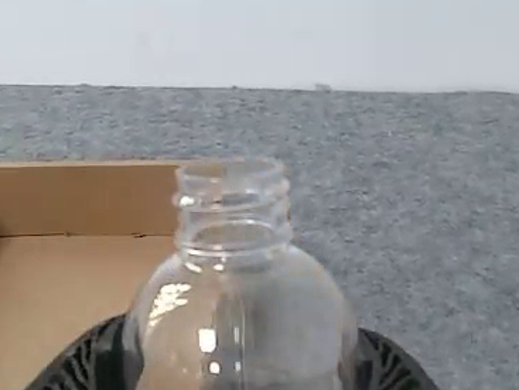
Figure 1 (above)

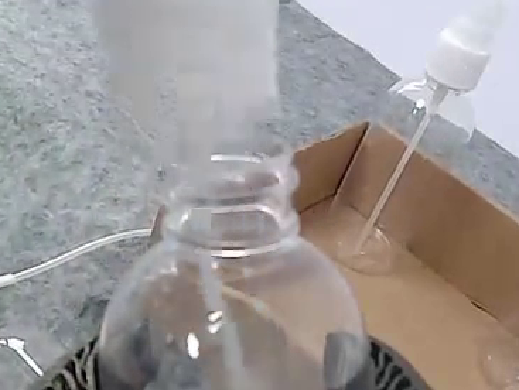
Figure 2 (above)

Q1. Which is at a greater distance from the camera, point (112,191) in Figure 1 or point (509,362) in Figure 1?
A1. point (112,191) in Figure 1

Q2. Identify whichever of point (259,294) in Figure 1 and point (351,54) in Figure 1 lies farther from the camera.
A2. point (351,54) in Figure 1

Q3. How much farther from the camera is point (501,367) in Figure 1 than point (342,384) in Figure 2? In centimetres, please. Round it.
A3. 19

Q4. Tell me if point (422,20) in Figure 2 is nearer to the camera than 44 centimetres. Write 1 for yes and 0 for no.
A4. 0

